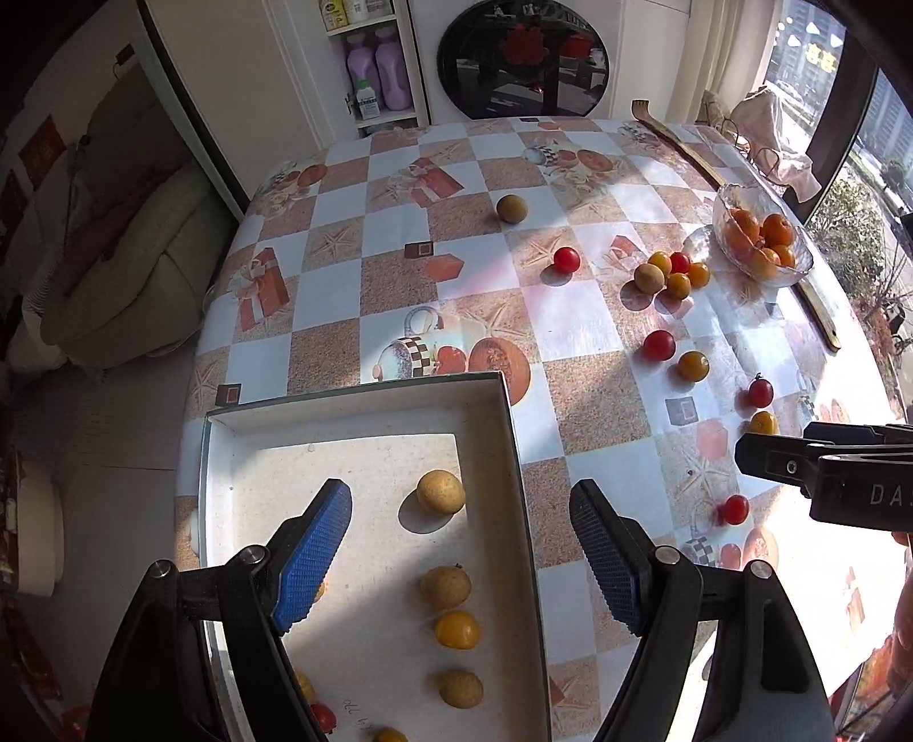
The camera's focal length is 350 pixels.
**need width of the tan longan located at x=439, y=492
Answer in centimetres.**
2.7cm

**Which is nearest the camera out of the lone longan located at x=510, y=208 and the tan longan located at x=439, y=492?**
the tan longan

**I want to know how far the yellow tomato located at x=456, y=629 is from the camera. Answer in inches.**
6.2in

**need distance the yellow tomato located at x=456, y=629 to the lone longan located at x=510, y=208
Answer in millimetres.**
314mm

